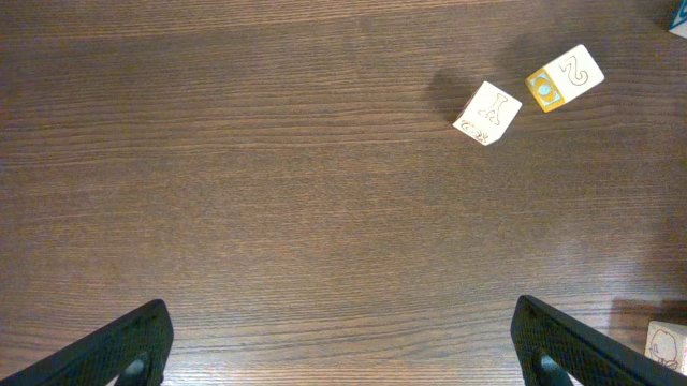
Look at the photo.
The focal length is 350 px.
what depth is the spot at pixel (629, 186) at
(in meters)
0.262 meters.
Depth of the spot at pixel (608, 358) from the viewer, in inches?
2.5 inches.
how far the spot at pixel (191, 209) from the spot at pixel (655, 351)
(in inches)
14.4 inches.
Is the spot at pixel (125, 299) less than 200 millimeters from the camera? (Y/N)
N.
